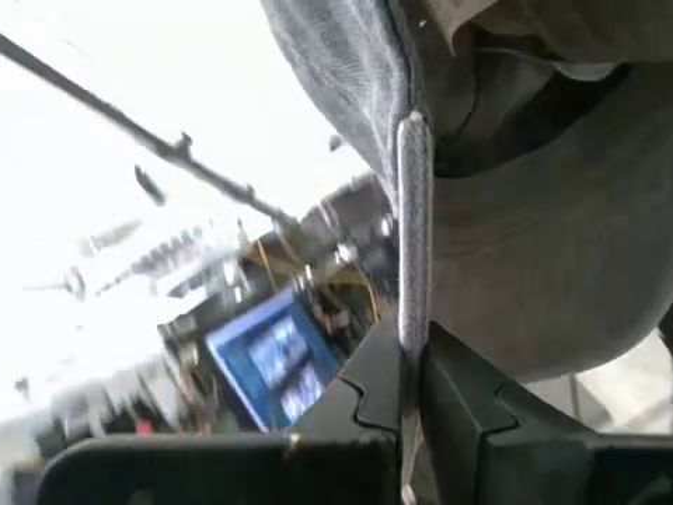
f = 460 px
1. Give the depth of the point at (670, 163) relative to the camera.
The camera is 15.2 centimeters from the point at (670, 163).
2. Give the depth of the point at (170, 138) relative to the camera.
The camera is 201.3 centimeters from the point at (170, 138).
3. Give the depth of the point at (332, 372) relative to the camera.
The camera is 165.1 centimeters from the point at (332, 372).
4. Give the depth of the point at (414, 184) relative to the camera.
The camera is 8.3 centimeters from the point at (414, 184).
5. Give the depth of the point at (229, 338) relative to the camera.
The camera is 116.0 centimeters from the point at (229, 338).
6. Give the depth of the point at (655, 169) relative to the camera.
The camera is 15.4 centimeters from the point at (655, 169).
